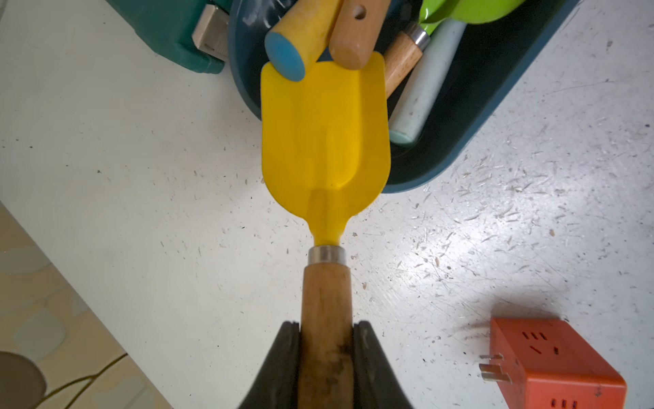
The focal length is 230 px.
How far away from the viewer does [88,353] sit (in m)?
0.370

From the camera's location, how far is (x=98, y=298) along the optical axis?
359 mm

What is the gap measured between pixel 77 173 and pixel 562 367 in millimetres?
542

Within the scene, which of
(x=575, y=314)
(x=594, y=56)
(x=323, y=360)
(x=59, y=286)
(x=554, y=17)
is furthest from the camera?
(x=59, y=286)

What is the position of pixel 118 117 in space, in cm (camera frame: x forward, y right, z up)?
(26.3, -24.0, 9.3)

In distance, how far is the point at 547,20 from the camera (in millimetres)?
112

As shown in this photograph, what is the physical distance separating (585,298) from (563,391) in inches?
3.33

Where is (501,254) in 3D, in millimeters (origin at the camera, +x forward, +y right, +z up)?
(207, 159, -43)

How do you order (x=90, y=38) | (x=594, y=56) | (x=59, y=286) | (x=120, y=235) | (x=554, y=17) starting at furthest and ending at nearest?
(x=59, y=286) > (x=120, y=235) > (x=90, y=38) > (x=594, y=56) > (x=554, y=17)

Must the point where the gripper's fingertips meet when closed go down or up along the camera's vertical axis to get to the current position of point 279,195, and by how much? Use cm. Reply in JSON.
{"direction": "up", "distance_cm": 5.5}

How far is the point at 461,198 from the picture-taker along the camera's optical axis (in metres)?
0.203

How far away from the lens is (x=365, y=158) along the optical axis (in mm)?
120

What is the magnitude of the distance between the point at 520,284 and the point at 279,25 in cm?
27.1

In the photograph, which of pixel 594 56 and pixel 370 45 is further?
pixel 594 56

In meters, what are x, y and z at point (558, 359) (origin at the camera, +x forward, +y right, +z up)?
(0.173, 0.176, -0.110)

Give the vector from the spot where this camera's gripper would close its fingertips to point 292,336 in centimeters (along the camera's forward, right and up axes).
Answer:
(-1.4, -1.2, 0.6)

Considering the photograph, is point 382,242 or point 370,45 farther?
point 382,242

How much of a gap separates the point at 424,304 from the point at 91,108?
43.2 cm

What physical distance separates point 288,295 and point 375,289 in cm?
10.3

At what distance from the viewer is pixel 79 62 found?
25.8 centimetres

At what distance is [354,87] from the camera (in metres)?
0.126

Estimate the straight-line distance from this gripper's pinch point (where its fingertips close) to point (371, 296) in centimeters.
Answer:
16.5

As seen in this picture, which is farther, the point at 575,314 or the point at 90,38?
the point at 90,38

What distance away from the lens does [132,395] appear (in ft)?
1.267

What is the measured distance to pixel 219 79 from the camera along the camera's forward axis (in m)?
0.224

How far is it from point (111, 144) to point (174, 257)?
148 mm

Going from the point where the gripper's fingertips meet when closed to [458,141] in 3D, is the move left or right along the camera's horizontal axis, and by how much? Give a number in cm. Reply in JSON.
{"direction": "right", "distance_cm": 7.7}
